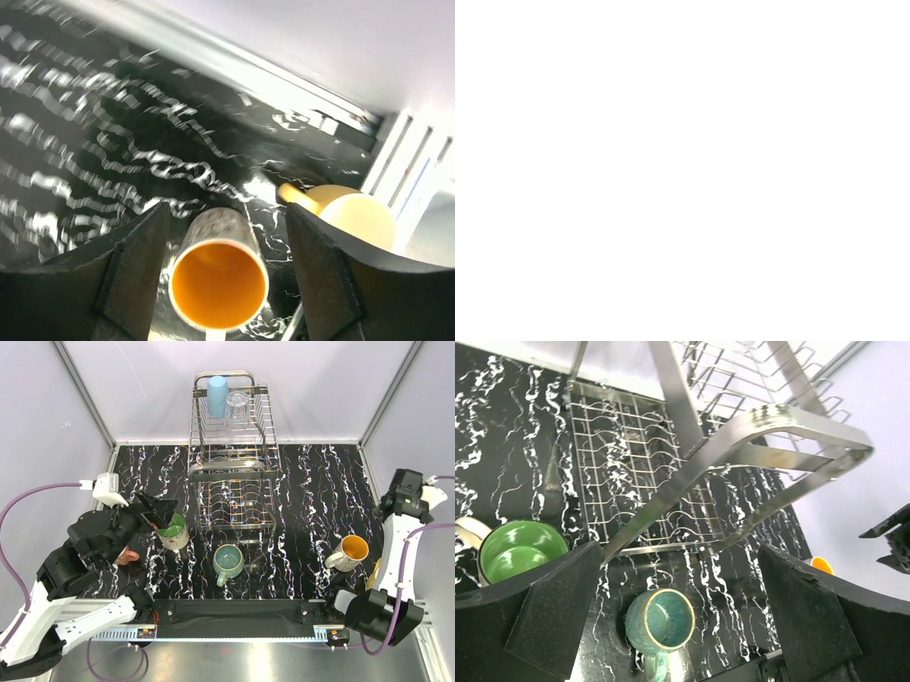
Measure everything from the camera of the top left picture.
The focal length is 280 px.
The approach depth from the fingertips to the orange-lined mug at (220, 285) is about 2.4 cm.
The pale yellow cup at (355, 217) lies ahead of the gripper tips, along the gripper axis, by 5.8 cm.
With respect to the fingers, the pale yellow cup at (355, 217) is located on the right.
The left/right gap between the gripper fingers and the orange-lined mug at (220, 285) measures 1.0 cm left.
